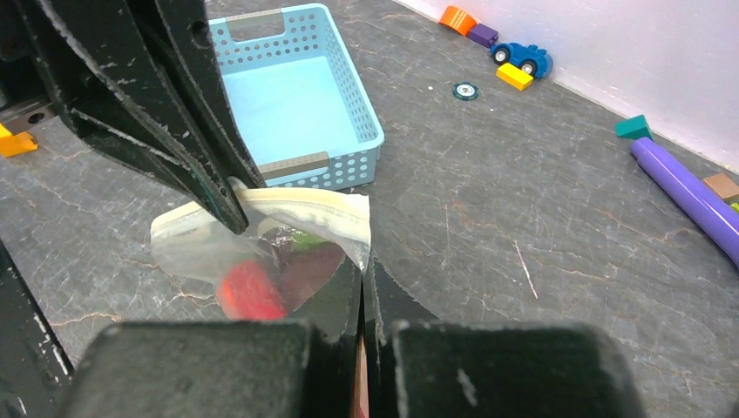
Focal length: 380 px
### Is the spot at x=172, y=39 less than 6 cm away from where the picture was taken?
No.

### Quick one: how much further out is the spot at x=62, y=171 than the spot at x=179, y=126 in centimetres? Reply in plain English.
The distance from the camera to the spot at x=62, y=171 minus the distance to the spot at x=179, y=126 comes out to 34.6 cm.

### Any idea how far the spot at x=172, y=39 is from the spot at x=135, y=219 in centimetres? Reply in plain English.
Straight-line distance, the spot at x=172, y=39 to the spot at x=135, y=219: 38.5 cm.

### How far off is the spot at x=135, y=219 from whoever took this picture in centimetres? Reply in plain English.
Relative to the camera, the spot at x=135, y=219 sits at a depth of 44.2 cm.

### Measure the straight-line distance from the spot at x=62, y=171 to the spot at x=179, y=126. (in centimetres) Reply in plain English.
distance from the spot at x=62, y=171 to the spot at x=179, y=126 is roughly 47.6 cm

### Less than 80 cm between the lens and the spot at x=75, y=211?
Yes.

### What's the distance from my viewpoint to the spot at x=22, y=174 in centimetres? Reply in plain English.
From the viewpoint of this photo, the spot at x=22, y=174 is 47.9 cm away.

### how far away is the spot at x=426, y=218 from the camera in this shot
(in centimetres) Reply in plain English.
The distance from the camera to the spot at x=426, y=218 comes out to 44.7 cm.

